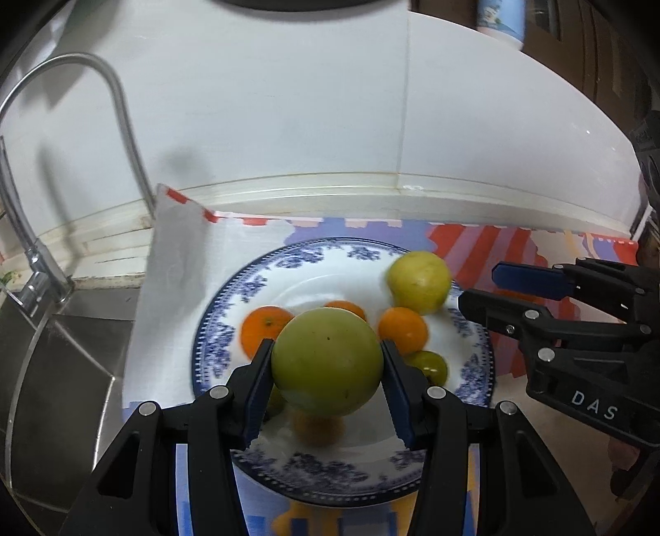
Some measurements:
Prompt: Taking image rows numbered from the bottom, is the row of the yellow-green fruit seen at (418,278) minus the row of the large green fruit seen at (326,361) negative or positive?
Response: positive

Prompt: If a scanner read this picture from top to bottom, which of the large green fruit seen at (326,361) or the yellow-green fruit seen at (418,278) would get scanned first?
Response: the yellow-green fruit

